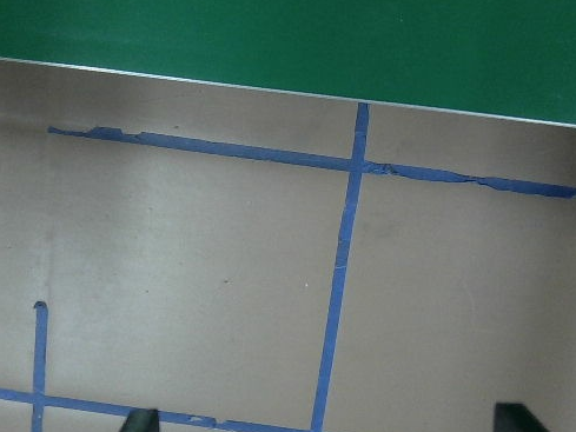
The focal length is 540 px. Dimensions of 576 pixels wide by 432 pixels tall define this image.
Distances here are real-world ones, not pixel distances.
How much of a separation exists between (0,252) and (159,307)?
141 mm

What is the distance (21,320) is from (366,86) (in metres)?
0.346

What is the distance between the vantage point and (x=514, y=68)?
347mm

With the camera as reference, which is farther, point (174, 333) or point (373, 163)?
point (174, 333)

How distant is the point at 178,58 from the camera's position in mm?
353

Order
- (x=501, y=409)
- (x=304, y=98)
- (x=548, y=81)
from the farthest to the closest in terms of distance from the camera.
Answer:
(x=304, y=98) > (x=548, y=81) > (x=501, y=409)

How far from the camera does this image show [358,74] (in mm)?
350

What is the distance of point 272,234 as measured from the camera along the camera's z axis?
17.47 inches

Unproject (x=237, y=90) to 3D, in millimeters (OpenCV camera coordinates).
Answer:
(-40, -98, 425)

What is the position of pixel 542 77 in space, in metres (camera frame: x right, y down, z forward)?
(0.163, -0.089, 0.348)

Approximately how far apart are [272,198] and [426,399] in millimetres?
216

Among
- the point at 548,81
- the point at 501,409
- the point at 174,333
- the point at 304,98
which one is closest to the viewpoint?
the point at 501,409

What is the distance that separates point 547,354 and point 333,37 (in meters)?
0.314

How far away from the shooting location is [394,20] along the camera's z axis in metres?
0.346

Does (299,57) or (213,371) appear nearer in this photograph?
(299,57)

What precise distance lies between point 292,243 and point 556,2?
0.249 metres

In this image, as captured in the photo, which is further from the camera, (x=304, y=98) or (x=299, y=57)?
(x=304, y=98)

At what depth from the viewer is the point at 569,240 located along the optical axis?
436 mm

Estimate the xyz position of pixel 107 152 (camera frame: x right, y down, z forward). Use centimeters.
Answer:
(-14.5, -5.1, 43.7)

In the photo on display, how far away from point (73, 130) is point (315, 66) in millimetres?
209

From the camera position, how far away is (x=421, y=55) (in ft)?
1.142

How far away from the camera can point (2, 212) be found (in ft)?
1.471

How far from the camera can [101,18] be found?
35.2 centimetres
